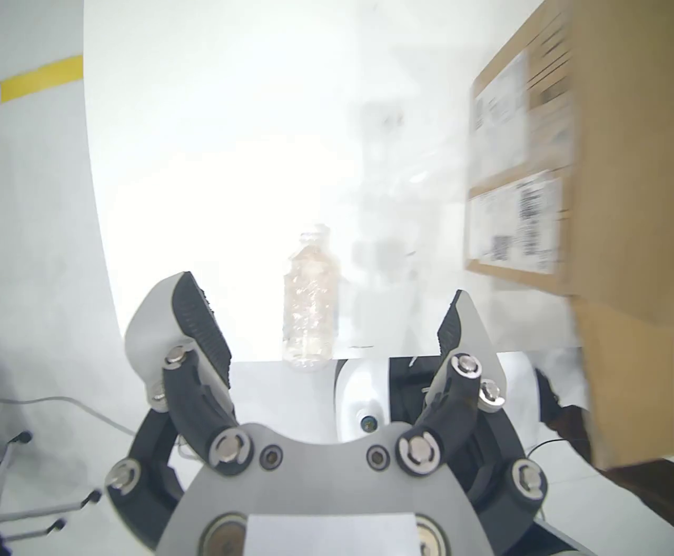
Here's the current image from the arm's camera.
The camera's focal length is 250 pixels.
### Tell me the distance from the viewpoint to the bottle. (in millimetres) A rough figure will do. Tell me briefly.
The scene depth at the bottle is 302 millimetres.

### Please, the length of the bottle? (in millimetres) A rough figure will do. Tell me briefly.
The longest measurement of the bottle is around 177 millimetres.

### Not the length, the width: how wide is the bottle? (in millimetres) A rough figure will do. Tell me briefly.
The bottle is roughly 70 millimetres across.

